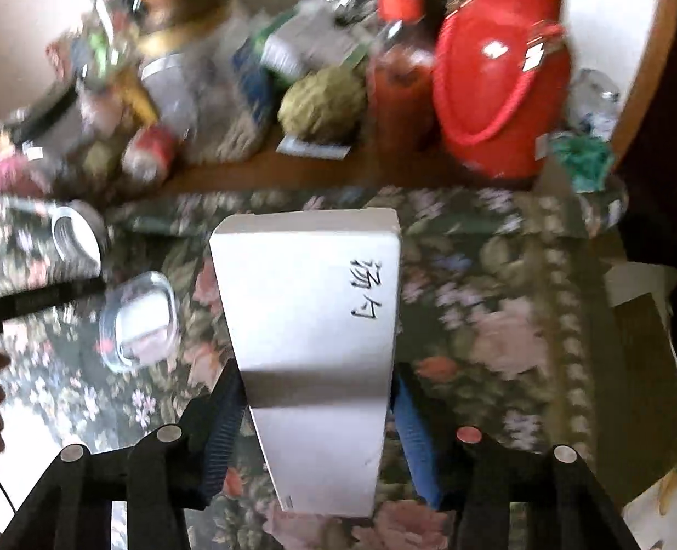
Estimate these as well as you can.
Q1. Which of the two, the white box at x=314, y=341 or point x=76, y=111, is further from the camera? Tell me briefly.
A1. Farther: point x=76, y=111

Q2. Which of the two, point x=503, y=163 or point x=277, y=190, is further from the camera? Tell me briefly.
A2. Farther: point x=277, y=190

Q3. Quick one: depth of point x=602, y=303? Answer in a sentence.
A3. I'd estimate 20.1 centimeters.

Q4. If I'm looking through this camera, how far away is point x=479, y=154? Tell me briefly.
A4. 23.3 centimeters or so.

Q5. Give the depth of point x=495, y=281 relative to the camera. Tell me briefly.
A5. Looks like 22.1 centimeters.

